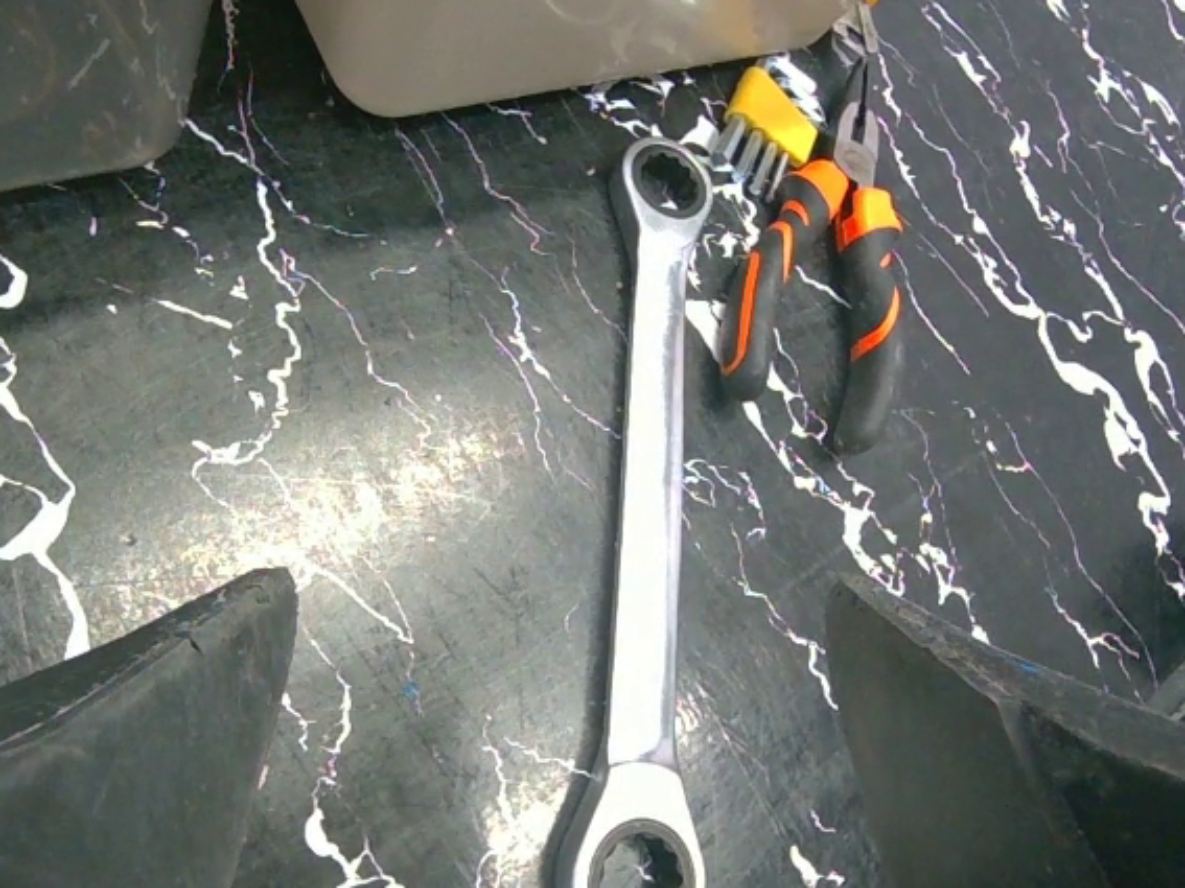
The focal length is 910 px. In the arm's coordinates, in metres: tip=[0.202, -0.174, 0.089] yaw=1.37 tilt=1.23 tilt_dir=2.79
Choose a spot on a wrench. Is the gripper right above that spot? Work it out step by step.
Wrench: at (634, 809)
Going straight down, the gripper lands at: (428, 655)
Gap right in the picture ≈ 0.050 m
Gap up in the picture ≈ -0.035 m
Picture right, in the arm's axes = (cos(yaw), sin(yaw)) = (cos(1.37), sin(1.37)) = (0.199, 0.980)
Picture up, in the arm's axes = (-sin(yaw), cos(yaw)) = (-0.980, 0.199)
Move = gap right × picture right + gap up × picture up = 0.050 × (0.199, 0.980) + (-0.035) × (-0.980, 0.199) = (0.044, 0.042) m
Goal = tip + move = (0.202, -0.174) + (0.044, 0.042) = (0.246, -0.132) m
Distance to move = √(0.044² + 0.042²) = 0.061 m
Lined up (within 0.02 m)? 0.061 ≥ 0.02, so no
